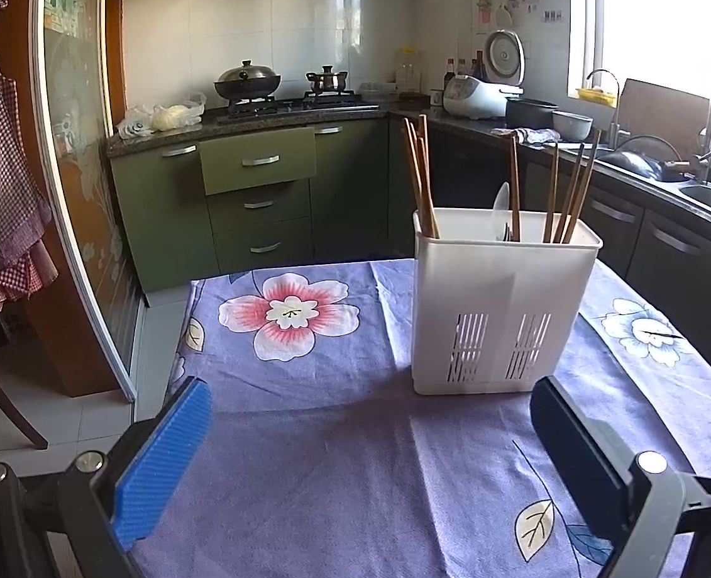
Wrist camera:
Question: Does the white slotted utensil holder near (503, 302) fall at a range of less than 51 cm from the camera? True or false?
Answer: True.

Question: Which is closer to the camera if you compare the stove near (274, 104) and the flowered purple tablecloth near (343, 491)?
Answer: The flowered purple tablecloth.

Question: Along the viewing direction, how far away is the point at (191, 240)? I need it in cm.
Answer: 162.5 cm.

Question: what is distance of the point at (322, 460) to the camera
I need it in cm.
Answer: 28.4 cm.

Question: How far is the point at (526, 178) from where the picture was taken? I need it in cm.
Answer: 100.6 cm.

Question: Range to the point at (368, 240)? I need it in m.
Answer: 1.975 m.

